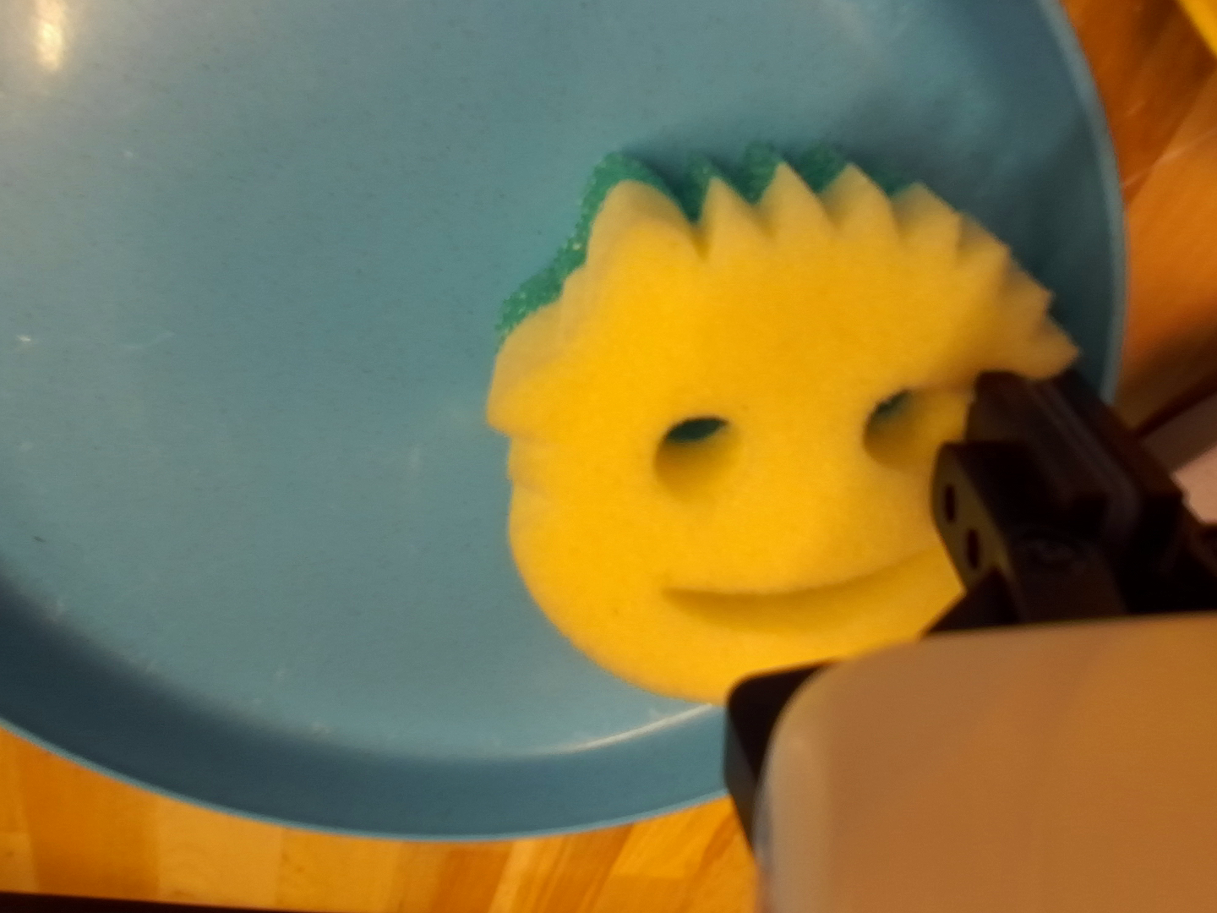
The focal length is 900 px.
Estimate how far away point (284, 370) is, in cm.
17.6
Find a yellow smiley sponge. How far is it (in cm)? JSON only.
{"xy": [758, 328], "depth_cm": 13.9}
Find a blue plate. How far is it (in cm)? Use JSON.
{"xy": [217, 204], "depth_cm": 15.5}
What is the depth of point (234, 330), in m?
0.170
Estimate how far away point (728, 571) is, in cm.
16.2
